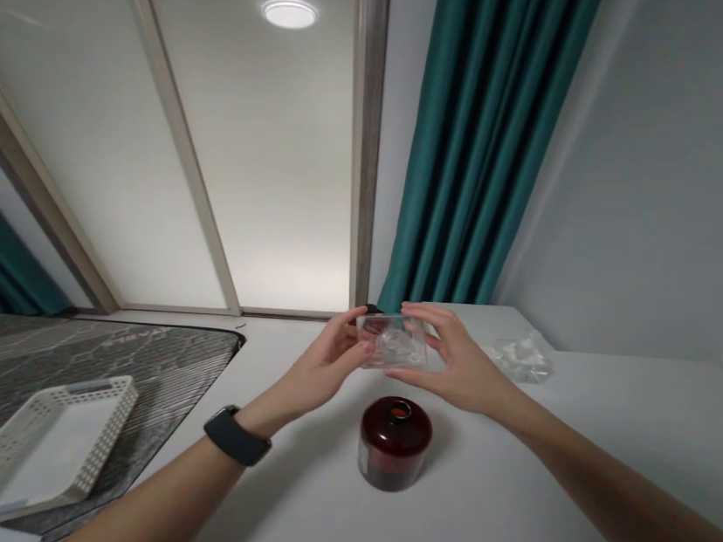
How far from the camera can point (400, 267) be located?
1236 mm

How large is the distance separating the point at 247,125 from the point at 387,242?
0.884 metres

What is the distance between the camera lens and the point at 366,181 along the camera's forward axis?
1132 millimetres

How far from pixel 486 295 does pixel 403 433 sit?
3.923 feet

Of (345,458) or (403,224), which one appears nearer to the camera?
(345,458)

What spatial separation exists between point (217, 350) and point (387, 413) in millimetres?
701

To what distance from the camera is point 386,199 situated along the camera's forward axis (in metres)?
1.134

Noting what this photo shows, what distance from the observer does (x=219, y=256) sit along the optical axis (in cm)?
159.2

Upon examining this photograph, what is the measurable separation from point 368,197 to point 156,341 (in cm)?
103.8

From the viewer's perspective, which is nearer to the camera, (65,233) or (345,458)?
(345,458)

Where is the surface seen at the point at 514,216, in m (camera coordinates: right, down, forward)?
(0.575, -0.273, 1.066)

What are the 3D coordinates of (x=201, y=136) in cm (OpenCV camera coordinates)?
(-69.8, -77.7, 117.7)

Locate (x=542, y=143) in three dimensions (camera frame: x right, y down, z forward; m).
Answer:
(0.573, -0.538, 0.912)

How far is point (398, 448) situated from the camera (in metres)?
0.270

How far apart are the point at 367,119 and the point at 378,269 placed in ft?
2.616

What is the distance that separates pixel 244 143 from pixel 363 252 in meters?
0.821

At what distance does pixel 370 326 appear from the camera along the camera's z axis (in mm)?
332

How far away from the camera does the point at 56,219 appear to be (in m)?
1.409

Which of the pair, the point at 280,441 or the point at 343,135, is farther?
the point at 343,135

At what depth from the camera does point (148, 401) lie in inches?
23.91

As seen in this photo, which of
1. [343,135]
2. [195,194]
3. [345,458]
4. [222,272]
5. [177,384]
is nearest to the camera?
[345,458]

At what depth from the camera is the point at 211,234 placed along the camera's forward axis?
1.505 metres

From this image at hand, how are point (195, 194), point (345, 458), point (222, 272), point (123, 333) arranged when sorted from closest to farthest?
1. point (345, 458)
2. point (123, 333)
3. point (195, 194)
4. point (222, 272)
